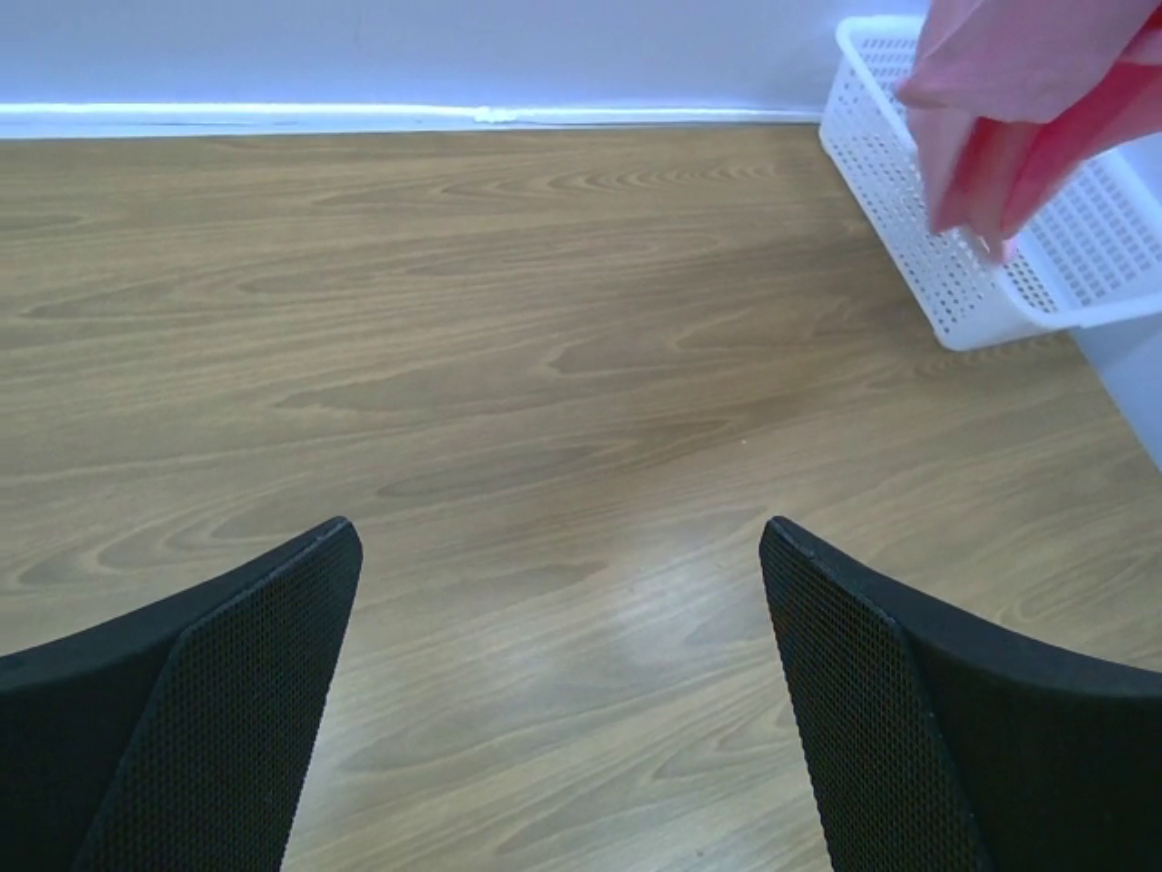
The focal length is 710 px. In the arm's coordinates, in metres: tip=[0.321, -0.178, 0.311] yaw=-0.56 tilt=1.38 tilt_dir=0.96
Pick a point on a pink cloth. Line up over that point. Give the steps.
Pink cloth: pixel (1023, 89)
Where the gripper would land: (429, 718)
Offset right in the image ≈ 0.171 m
Offset up in the image ≈ 0.188 m
Image right, in the arm's axes = (cos(yaw), sin(yaw)) = (cos(-0.56), sin(-0.56)) = (0.847, -0.531)
Image up, in the arm's axes = (-sin(yaw), cos(yaw)) = (0.531, 0.847)
Move = offset right × image right + offset up × image up = 0.171 × (0.847, -0.531) + 0.188 × (0.531, 0.847) = (0.245, 0.068) m
Target = tip + move = (0.321, -0.178) + (0.245, 0.068) = (0.566, -0.110) m
Length of the move = √(0.245² + 0.068²) = 0.254 m
Lined up already (within 0.02 m)? 0.254 ≥ 0.02, so no
